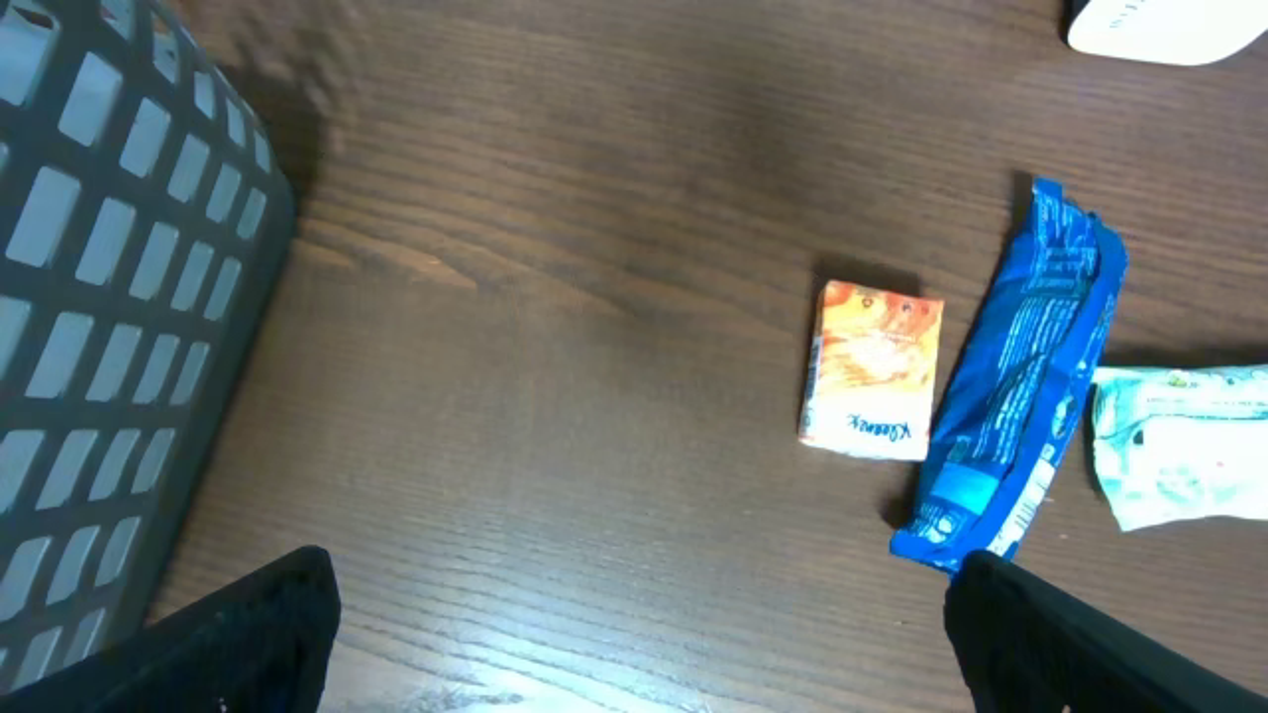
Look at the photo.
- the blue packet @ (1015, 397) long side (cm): 17.9
